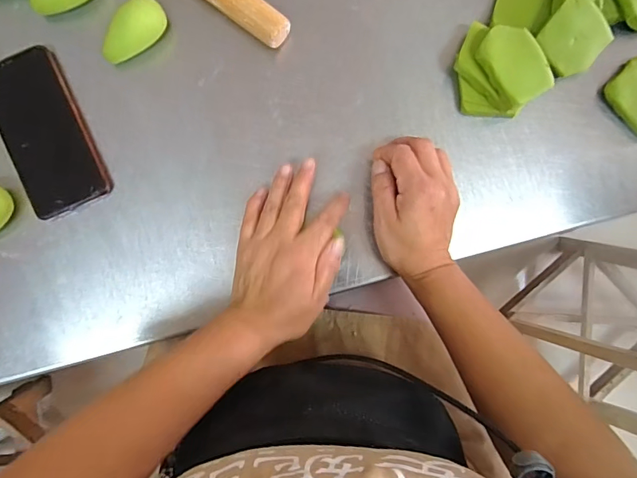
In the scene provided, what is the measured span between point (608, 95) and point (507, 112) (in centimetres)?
11.7

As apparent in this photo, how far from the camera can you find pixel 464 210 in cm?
44.8

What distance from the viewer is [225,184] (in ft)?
1.460

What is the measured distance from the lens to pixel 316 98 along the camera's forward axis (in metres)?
0.447

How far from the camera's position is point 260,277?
0.399 m

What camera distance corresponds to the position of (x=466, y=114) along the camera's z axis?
1.480 ft

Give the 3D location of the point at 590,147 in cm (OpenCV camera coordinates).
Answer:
(28.2, -9.5, 45.5)

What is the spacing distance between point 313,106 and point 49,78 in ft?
0.840

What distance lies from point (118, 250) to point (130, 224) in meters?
0.028

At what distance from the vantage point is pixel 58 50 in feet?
1.499

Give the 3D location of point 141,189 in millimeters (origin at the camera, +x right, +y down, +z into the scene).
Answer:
(-175, -49, 446)

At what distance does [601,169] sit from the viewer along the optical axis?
0.454 m

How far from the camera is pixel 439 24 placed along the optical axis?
17.85 inches

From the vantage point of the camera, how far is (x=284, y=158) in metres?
0.443

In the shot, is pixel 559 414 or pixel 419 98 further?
pixel 419 98

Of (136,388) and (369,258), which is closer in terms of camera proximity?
(136,388)

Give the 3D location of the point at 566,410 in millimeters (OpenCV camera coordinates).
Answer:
(178, 122, 314)

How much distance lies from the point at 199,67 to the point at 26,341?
12.52 inches

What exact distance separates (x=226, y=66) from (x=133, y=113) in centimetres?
10.4

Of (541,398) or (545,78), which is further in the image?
(545,78)

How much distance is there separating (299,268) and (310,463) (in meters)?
0.175
